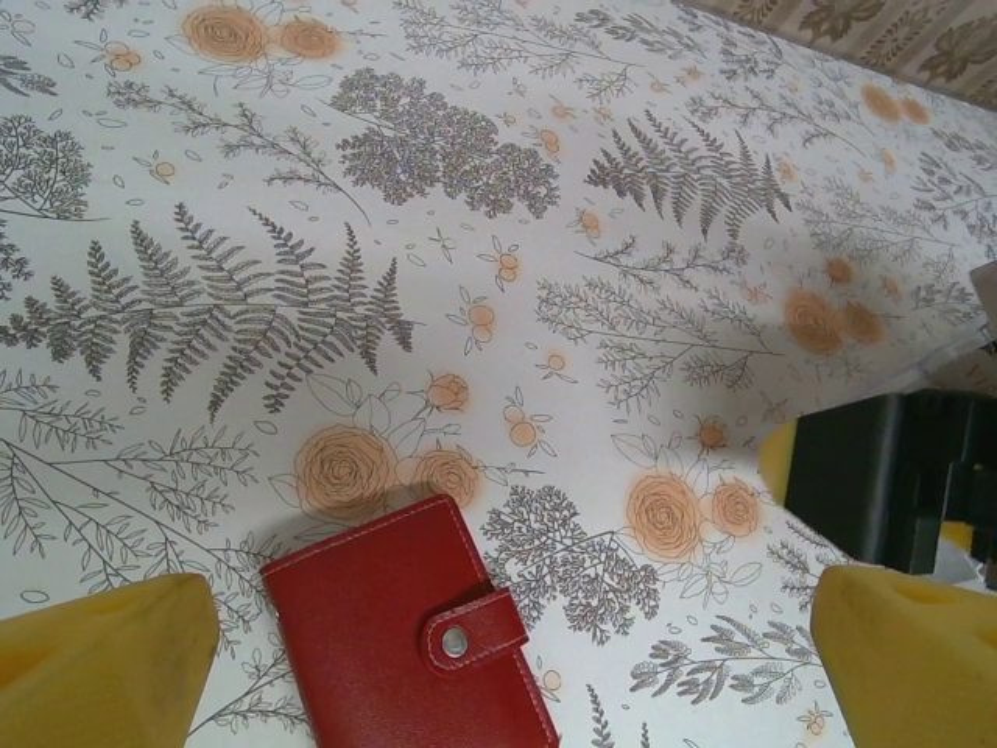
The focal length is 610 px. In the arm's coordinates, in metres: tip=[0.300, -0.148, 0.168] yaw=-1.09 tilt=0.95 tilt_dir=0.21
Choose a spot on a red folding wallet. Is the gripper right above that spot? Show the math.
Red folding wallet: pixel (402, 638)
Where the gripper would land: (376, 637)
Gap right in the picture ≈ 0.010 m
Gap up in the picture ≈ -0.001 m
Picture right, in the arm's axes = (cos(yaw), sin(yaw)) = (cos(-1.09), sin(-1.09)) = (0.462, -0.887)
Picture up, in the arm's axes = (-sin(yaw), cos(yaw)) = (0.887, 0.462)
Move = gap right × picture right + gap up × picture up = 0.010 × (0.462, -0.887) + (-0.001) × (0.887, 0.462) = (0.004, -0.009) m
Goal = tip + move = (0.300, -0.148) + (0.004, -0.009) = (0.304, -0.157) m
Distance to move = √(0.004² + (-0.009)²) = 0.010 m
Lined up (within 0.02 m)? 0.010 < 0.02, so yes
